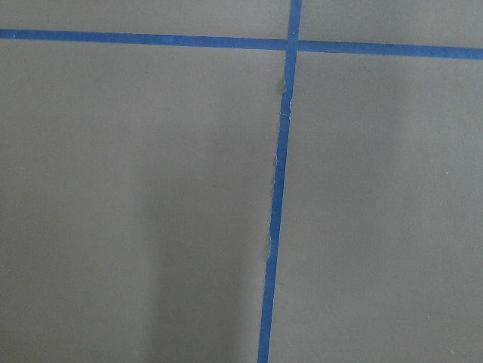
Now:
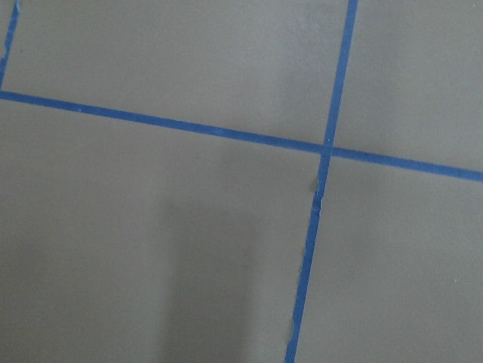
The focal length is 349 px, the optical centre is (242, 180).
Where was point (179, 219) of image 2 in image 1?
[137, 143]
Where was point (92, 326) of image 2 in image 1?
[59, 267]
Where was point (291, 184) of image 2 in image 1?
[255, 89]
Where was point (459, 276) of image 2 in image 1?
[451, 169]
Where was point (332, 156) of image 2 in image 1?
[298, 51]
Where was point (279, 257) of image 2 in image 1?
[250, 171]
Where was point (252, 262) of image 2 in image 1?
[220, 180]
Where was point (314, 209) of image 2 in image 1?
[283, 113]
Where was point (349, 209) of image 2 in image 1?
[322, 108]
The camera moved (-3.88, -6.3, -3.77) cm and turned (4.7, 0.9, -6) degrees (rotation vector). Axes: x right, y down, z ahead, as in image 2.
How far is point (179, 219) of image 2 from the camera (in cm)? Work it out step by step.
In image 1: (137, 143)
Lens distortion: small
Corrected for the turn = (137, 143) rotated by (-4.7, -0.9, 6) degrees = (135, 161)
Disparity in y = 161 - 219 = -58 px
Pixels from centre = 161 - 180 = -19 px
Depth = (focal length * move down - pixels from centre * move ahead) / disparity = (349 * (-6.3) - (-19) * (-3.77)) / (-58) = (-2198.7 - 71.63) / (-58) = -2270.33 / (-58) = 39.1 cm
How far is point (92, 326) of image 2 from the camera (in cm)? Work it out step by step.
In image 1: (59, 267)
Lens distortion: small
Corrected for the turn = (59, 267) rotated by (-4.7, -0.9, 6) degrees = (38, 278)
Disparity in x = 38 - 92 = -54 px
Pixels from centre = 38 - 242 = -204 px
Depth = (focal length * move right - pixels from centre * move ahead) / disparity = (349 * (-3.88) - (-204) * (-3.77)) / (-54) = (-1354.12 - 769.08) / (-54) = -2123.2 / (-54) = 39.3 cm
